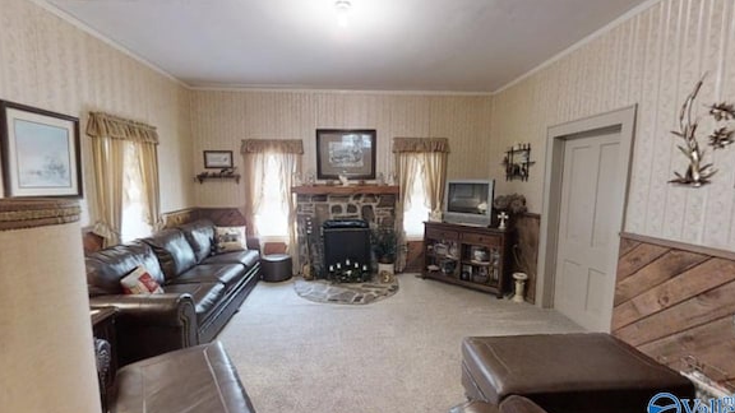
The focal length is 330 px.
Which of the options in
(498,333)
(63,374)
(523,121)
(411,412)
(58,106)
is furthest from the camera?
(523,121)

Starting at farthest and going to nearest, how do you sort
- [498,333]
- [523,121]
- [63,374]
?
1. [523,121]
2. [498,333]
3. [63,374]

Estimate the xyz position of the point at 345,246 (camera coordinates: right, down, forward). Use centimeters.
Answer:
(-33, 59, 487)

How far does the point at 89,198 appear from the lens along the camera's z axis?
2.92 metres

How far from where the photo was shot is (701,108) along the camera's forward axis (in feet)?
7.11

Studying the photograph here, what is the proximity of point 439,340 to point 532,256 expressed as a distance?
177 centimetres

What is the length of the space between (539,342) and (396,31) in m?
2.71

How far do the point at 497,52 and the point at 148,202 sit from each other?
13.6 ft

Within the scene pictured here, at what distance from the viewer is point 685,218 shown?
88.5 inches

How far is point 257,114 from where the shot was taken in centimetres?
498

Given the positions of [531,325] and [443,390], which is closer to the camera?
[443,390]

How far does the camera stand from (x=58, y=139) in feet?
8.50

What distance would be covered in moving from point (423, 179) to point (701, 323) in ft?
11.7

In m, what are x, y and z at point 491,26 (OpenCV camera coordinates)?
(1.08, -1.56, 2.92)

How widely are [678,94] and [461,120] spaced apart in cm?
305

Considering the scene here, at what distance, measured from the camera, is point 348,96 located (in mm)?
5067

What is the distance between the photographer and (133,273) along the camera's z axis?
268cm

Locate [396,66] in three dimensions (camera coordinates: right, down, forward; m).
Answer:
(0.34, -1.66, 3.99)

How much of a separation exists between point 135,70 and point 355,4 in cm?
267

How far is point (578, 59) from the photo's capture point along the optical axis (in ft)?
10.8

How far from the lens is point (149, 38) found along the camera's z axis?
3176mm

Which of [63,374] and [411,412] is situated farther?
[411,412]

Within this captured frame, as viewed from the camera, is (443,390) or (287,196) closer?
(443,390)
